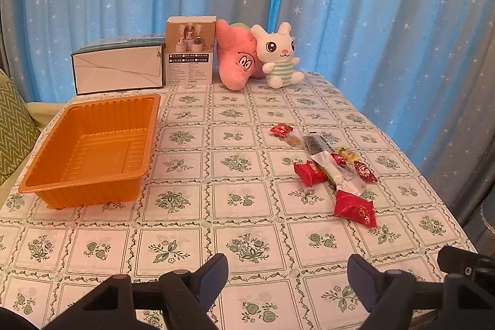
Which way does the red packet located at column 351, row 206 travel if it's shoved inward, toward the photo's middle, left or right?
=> left
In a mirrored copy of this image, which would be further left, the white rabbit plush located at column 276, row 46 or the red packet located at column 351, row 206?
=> the red packet
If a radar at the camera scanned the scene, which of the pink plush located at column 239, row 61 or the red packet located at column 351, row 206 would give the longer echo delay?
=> the pink plush
